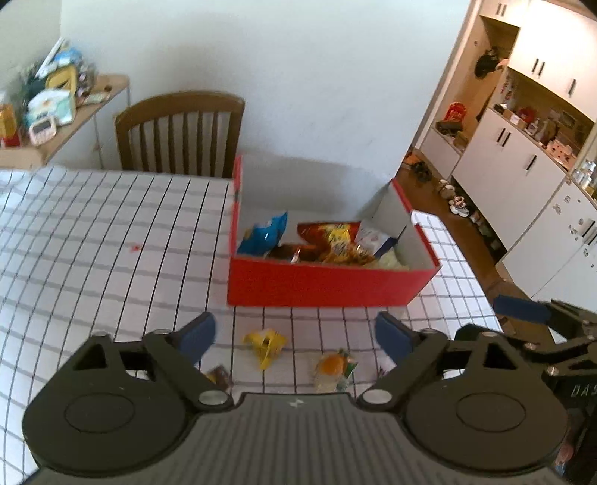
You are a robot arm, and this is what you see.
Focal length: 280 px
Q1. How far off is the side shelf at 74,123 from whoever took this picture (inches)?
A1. 21.7 inches

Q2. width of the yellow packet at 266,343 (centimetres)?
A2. 4.1 centimetres

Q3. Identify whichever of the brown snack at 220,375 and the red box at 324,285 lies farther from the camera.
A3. The red box

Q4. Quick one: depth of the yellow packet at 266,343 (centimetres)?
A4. 30.1 centimetres

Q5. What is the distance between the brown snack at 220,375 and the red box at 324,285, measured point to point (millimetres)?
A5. 162 millimetres

